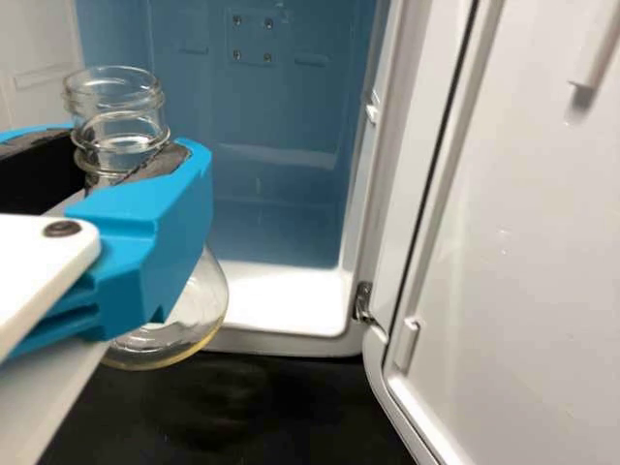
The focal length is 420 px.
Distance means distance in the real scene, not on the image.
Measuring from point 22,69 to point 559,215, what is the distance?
0.284 metres

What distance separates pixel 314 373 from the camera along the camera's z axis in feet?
1.014

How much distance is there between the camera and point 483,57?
0.583 ft

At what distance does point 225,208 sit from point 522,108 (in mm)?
344

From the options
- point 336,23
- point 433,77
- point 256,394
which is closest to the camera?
point 433,77

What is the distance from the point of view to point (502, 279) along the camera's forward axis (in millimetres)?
185

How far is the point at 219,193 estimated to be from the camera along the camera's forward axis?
476mm

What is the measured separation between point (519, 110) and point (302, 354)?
0.729ft

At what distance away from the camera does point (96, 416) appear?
268 millimetres

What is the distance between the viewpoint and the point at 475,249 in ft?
0.648

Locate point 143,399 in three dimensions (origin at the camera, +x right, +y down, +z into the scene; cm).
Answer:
(-10.7, 11.0, 28.1)

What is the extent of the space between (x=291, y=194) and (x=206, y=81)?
144 mm

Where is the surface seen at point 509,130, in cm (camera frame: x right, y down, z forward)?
(8.2, -4.2, 17.3)

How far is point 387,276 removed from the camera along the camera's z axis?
25.9 centimetres

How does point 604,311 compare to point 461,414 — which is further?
point 461,414

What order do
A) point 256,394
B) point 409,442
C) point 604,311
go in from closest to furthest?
point 604,311
point 409,442
point 256,394

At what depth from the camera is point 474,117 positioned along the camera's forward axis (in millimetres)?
189

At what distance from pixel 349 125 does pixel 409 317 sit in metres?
0.236

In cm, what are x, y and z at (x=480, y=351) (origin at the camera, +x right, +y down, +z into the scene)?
(8.3, 5.6, 20.2)

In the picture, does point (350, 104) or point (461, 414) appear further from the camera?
point (350, 104)

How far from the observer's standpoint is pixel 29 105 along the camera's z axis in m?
0.254

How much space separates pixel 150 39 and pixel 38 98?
0.172m
